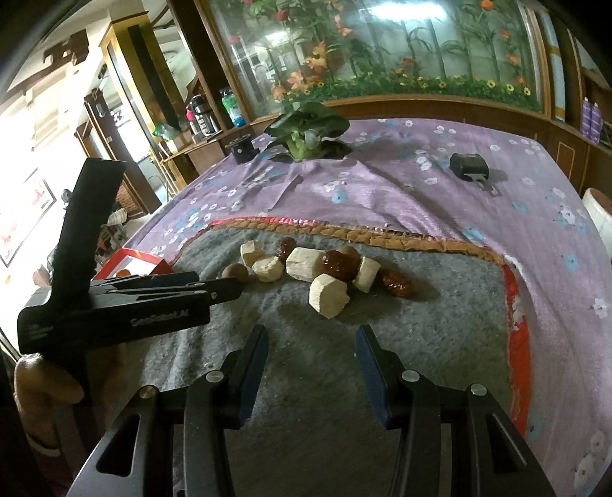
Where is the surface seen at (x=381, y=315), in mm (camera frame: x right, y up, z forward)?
(53, -32, 162)

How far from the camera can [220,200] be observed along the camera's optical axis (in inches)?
16.16

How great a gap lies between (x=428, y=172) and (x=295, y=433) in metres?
0.336

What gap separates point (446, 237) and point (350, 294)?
0.332 feet

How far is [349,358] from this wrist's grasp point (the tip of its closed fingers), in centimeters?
3.9

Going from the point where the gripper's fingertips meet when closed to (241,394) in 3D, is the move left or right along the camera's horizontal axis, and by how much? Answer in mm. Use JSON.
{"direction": "left", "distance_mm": 24}

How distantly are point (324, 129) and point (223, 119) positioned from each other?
1481mm

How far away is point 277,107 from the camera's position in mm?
1204

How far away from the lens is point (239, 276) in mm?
214

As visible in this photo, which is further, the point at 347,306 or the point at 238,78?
the point at 238,78

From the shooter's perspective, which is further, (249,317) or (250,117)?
(250,117)

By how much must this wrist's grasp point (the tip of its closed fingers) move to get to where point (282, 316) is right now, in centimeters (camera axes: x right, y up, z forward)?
(-2.2, 0.0, 5.8)

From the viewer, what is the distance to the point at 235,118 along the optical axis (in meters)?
1.292

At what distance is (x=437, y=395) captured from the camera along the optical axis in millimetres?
63

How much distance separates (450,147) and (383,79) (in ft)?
3.104

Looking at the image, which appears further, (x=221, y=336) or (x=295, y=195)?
(x=295, y=195)

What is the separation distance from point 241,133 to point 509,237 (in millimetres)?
1614

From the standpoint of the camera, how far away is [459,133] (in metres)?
0.355

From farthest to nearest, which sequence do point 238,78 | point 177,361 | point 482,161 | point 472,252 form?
point 238,78 → point 482,161 → point 177,361 → point 472,252

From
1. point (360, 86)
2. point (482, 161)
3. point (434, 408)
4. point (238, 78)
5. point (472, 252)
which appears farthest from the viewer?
point (238, 78)

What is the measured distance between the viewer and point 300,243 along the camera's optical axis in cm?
23.6

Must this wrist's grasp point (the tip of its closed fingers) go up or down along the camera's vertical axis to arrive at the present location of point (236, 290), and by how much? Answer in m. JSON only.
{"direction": "up", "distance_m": 0.021}

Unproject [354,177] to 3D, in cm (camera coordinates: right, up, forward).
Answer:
(6.2, 12.7, 29.7)

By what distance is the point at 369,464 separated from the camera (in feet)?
0.321

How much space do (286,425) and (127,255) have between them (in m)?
0.470

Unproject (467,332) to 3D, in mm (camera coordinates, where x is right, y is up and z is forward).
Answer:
(107, -41, 129)

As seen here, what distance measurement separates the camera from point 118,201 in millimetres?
3161
